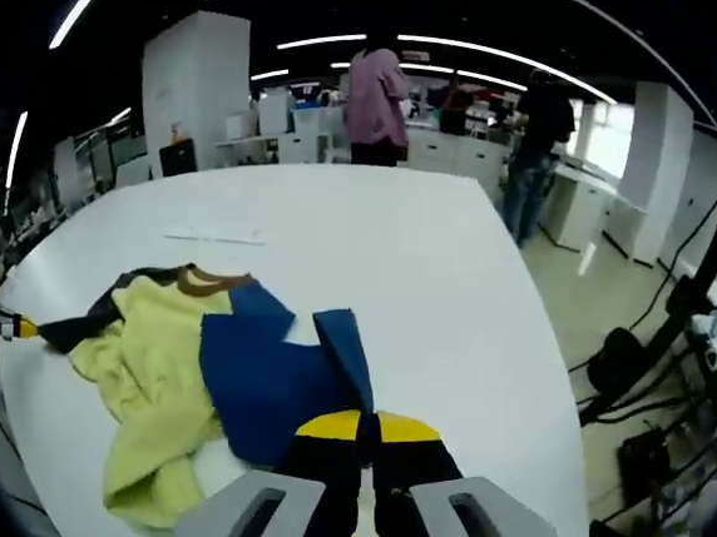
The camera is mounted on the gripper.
Depth of the spot at x=214, y=133 from the viewer? Report lengths in cm. Digits only.
Answer:
239.9
Tell me the distance from the viewpoint to the brown collar at x=204, y=282. Report lengths in cm. Digits only.
Answer:
34.9
At what distance from the camera does the spot at x=308, y=94 appear? Report lengths in cm. Digits only.
Answer:
405.2
What's the distance to the thin pale strip at x=216, y=235 from the camera position? Report lengths in cm. Digits only.
Answer:
47.9
